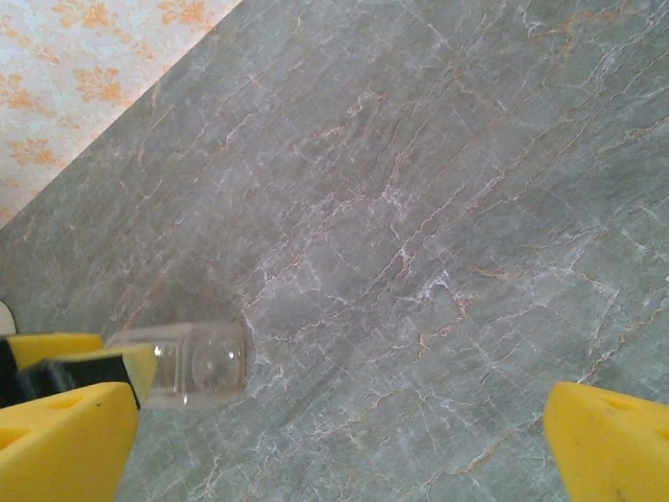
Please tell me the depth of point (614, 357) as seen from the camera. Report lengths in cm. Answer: 20.1
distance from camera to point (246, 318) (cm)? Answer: 32.4
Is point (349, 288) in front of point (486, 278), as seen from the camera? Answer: No.
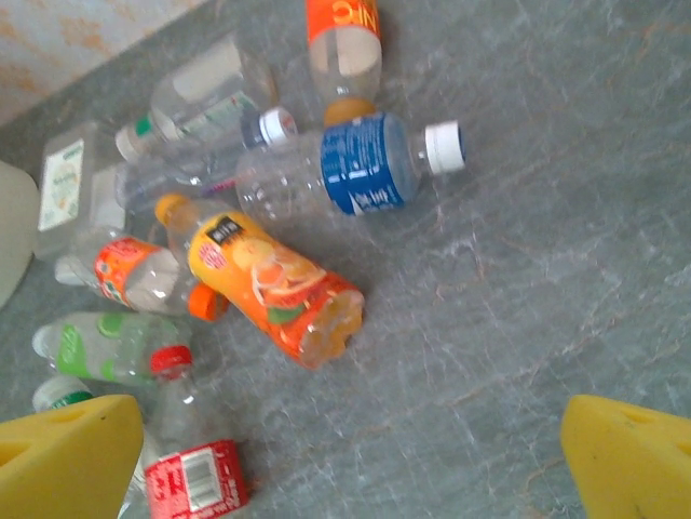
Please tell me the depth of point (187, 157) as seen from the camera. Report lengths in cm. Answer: 36.9
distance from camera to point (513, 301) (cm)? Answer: 26.5
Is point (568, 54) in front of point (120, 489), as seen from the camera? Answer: No.
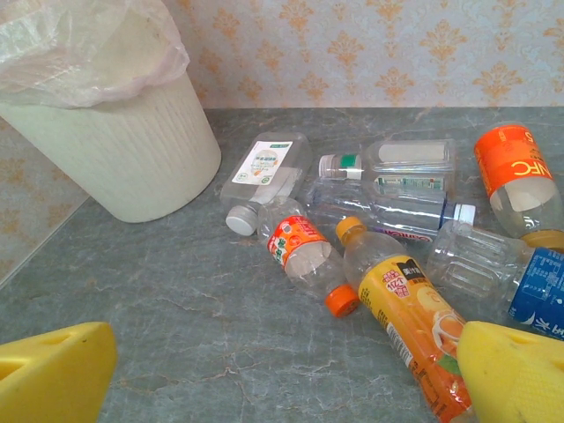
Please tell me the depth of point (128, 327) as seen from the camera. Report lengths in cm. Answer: 41.9
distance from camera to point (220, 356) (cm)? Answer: 35.9
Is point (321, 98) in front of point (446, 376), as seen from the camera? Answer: No.
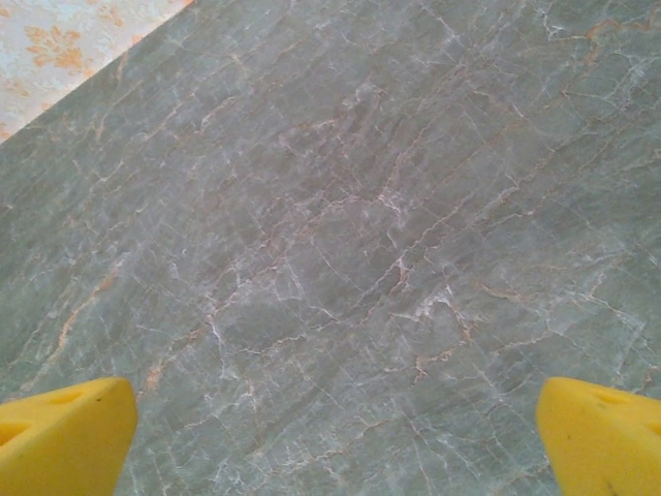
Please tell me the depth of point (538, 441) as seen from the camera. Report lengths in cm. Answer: 18.8
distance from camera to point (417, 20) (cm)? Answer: 28.3
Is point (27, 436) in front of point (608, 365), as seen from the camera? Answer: Yes.
